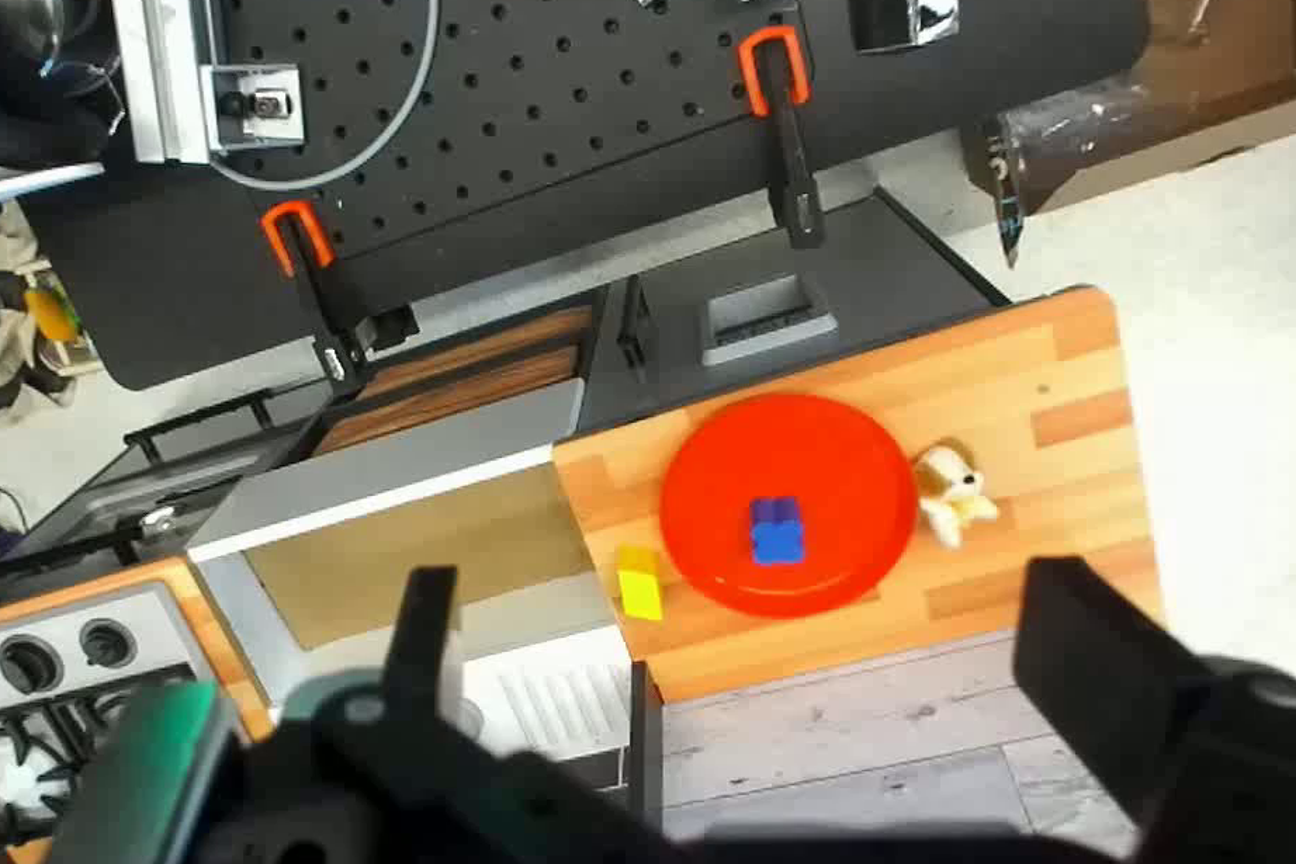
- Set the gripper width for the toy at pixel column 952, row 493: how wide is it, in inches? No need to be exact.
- 2 inches
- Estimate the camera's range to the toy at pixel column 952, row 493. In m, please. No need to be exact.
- 0.75 metres
